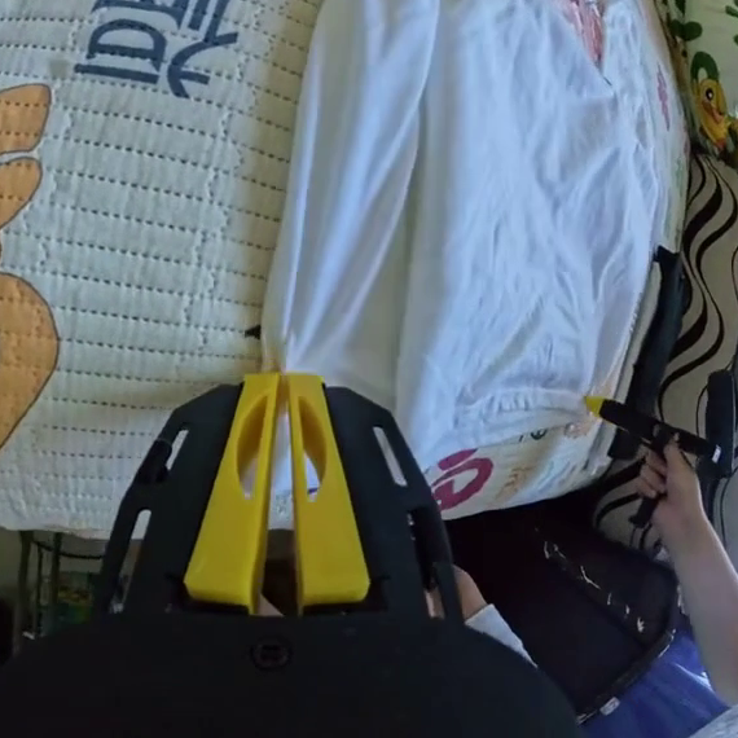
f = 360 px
Q: What distance is the point at (172,110) from the camera at?
A: ~9.6 cm.
Q: What distance is the point at (216,115) from the camera at?
A: ~10.5 cm.
Q: What distance is the point at (304,638) from the camera at?
A: ~4.7 cm.
Q: What distance is the point at (53,461) from the camera at?
A: ~10.9 cm.
Q: What distance is the point at (591,521) from the camera at?
A: ~73.3 cm.
